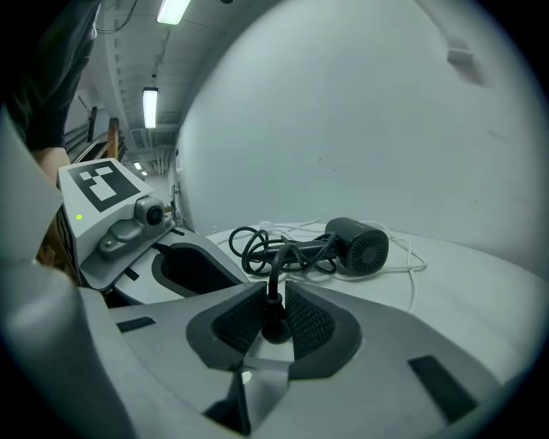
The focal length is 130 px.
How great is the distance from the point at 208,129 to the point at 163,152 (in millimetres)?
3751

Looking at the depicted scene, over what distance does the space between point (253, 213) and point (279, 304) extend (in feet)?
2.371

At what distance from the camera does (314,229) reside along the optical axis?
374mm

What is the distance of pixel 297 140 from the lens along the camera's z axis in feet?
1.533

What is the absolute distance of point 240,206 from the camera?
0.893 metres

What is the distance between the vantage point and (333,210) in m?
0.437

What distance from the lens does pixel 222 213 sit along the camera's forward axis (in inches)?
45.97

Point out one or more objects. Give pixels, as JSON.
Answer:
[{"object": "black plug", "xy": [274, 324]}]

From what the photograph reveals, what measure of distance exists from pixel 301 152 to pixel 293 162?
0.054 meters

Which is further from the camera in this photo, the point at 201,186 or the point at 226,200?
the point at 201,186

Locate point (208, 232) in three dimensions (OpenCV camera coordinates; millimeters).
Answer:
(-927, 208, 1727)

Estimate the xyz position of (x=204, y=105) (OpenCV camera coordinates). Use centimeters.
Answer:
(-75.7, -123.2, 104.4)

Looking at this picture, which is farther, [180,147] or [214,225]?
[180,147]

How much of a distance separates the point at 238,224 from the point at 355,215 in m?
0.817

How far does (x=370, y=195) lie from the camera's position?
0.337 meters

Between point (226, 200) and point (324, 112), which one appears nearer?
point (324, 112)

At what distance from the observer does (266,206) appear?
2.274 feet

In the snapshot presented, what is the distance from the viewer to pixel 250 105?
589 millimetres
